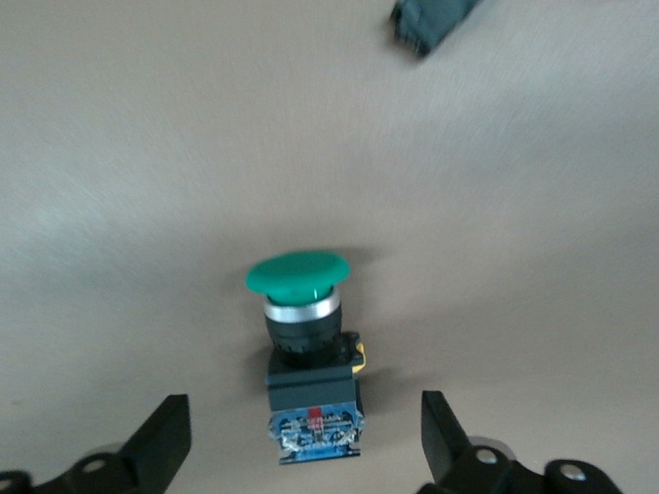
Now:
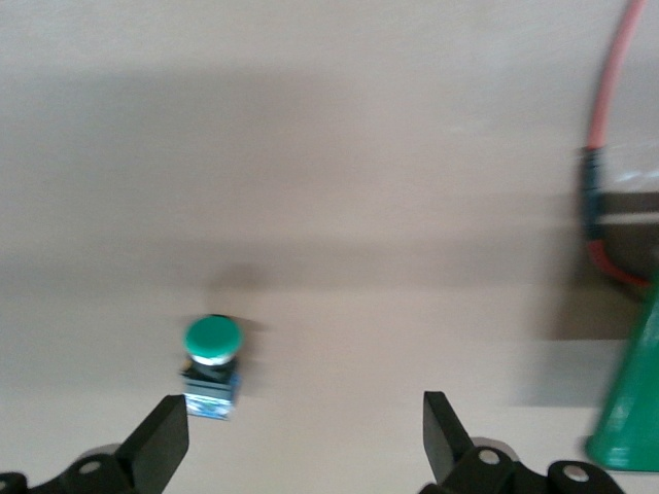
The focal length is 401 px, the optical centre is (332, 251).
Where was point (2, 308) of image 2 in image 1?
out of view
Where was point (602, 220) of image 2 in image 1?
out of view
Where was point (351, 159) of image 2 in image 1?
[587, 312]
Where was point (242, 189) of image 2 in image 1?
[448, 390]
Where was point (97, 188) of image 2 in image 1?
[252, 439]
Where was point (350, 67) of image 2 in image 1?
[567, 203]
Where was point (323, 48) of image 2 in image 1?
[530, 190]
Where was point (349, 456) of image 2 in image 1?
out of view
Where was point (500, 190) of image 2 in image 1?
out of view
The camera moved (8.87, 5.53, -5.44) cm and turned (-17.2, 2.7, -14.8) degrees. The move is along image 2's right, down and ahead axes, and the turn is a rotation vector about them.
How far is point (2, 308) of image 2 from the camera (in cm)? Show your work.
Match in image 1: out of view, so can't triangulate
Depth by eye ≈ 29.4 cm
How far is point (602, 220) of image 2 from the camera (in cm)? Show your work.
Match in image 1: out of view, so can't triangulate
Depth by eye ≈ 25.1 cm
